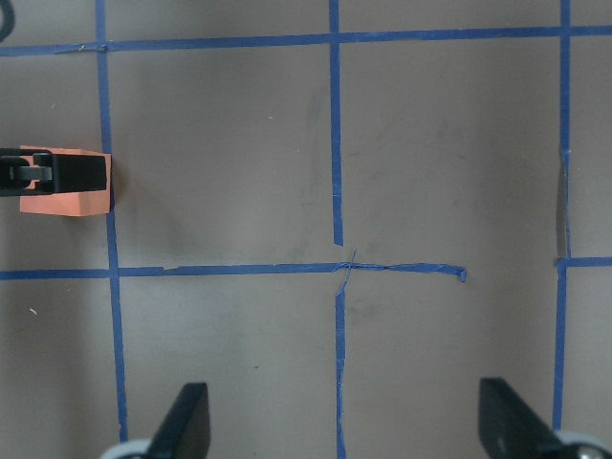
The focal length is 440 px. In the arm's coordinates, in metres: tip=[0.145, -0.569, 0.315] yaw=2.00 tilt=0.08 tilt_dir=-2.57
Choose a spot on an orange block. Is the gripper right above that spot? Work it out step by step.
Orange block: at (88, 203)
Spot straight below the gripper: (325, 277)
Error right in the image ~ -0.230 m
Error up in the image ~ 0.083 m
Image right, in the arm's axes = (cos(yaw), sin(yaw)) = (cos(2.00), sin(2.00)) = (-0.416, 0.909)
Image up, in the arm's axes = (-sin(yaw), cos(yaw)) = (-0.909, -0.416)
Move = error right * image right + error up * image up = -0.230 * (-0.416, 0.909) + 0.083 * (-0.909, -0.416) = (0.020, -0.244) m
New position = tip + move = (0.145, -0.569) + (0.020, -0.244) = (0.165, -0.813) m
Length of the move = sqrt(0.020**2 + (-0.244)**2) = 0.245 m
Lined up (within 0.02 m)? 0.245 >= 0.02, so no
